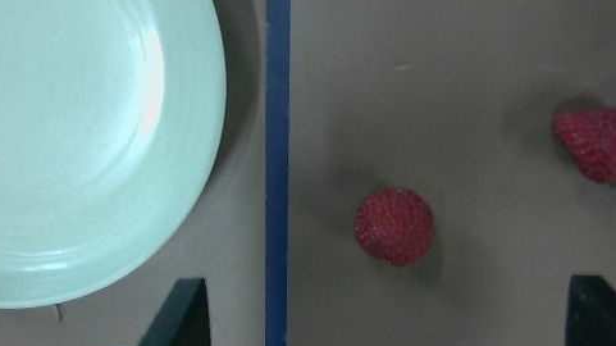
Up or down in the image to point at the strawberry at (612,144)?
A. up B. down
A.
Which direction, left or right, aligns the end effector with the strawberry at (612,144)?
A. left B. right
B.
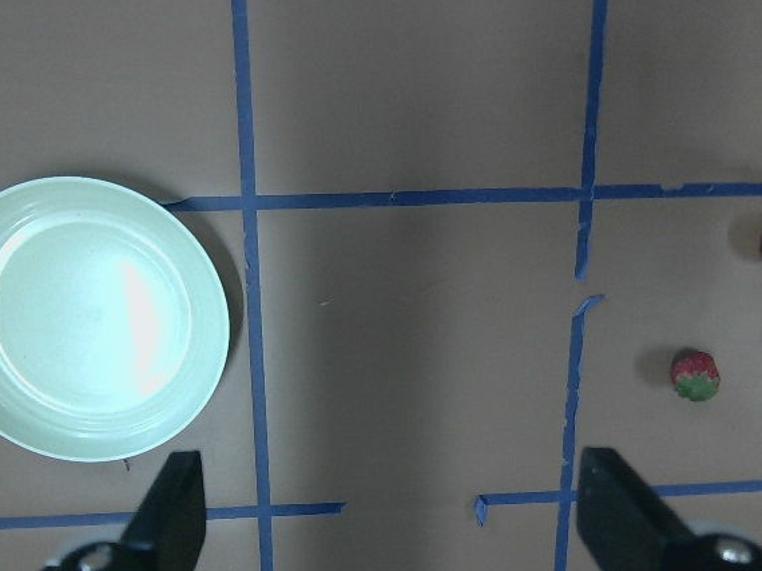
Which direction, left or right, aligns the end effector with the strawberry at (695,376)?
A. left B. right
B.
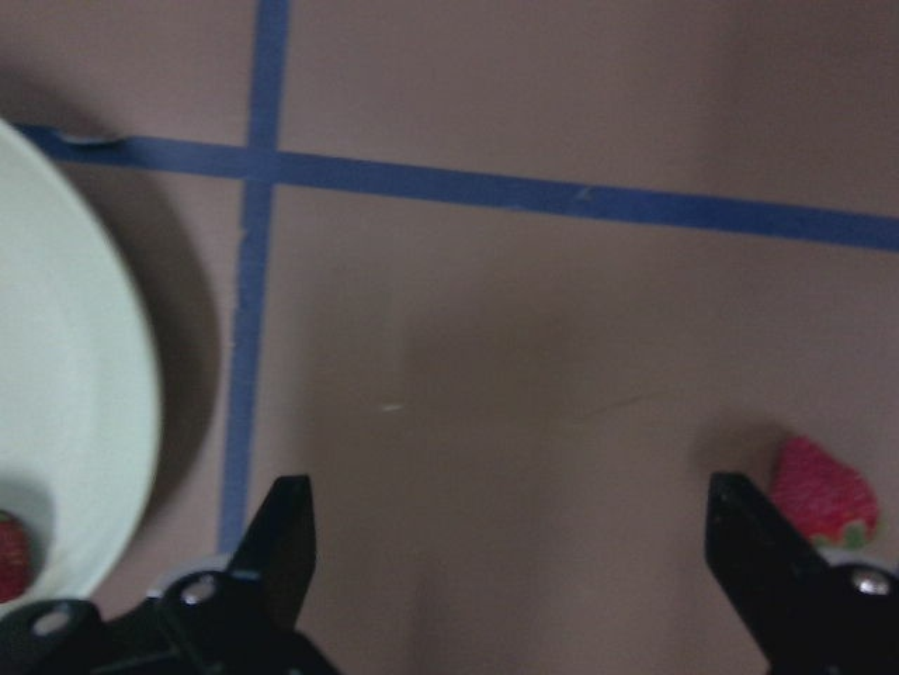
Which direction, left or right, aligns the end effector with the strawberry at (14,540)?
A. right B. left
B.
